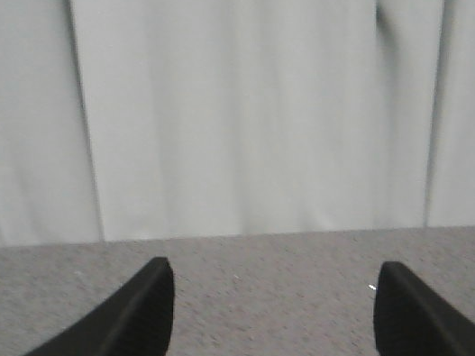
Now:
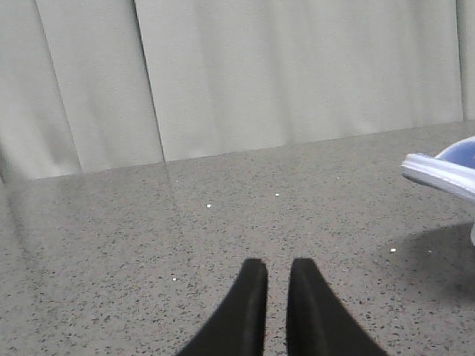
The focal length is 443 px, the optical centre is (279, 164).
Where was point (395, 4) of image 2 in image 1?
[373, 108]
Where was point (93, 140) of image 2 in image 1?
[19, 212]
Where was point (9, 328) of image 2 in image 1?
out of view
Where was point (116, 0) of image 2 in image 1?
[60, 67]
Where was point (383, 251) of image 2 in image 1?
out of view
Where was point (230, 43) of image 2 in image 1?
[191, 127]
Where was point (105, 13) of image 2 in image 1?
[46, 80]
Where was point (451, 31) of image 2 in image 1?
[425, 142]
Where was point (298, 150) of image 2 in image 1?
[254, 248]
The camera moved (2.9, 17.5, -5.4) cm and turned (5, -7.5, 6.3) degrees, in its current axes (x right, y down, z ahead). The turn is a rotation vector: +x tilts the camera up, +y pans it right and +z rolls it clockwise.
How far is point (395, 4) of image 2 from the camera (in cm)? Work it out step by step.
Match in image 1: (373, 108)
Lens distortion: small
Corrected for the turn = (373, 108) rotated by (-5, 7.5, -6.3) degrees = (430, 132)
Parallax in y = 132 − 4 = 128 px
Pixels from centre = 132 − 164 = -32 px
Depth = (focal length × move down − pixels from centre × move ahead) ÷ parallax = (443 × 17.5 − (-32) × (-5.4)) ÷ 128 = (7752.5 − 172.8) ÷ 128 = 7579.7 ÷ 128 = 59.2 cm
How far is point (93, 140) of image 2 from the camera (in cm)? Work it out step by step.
Match in image 1: (19, 212)
Lens distortion: small
Corrected for the turn = (19, 212) rotated by (-5, 7.5, -6.3) degrees = (97, 271)
Parallax in y = 271 − 140 = 131 px
Pixels from centre = 271 − 164 = 107 px
Depth = (focal length × move down − pixels from centre × move ahead) ÷ parallax = (443 × 17.5 − 107 × (-5.4)) ÷ 131 = (7752.5 − (-577.8)) ÷ 131 = 8330.3 ÷ 131 = 63.6 cm
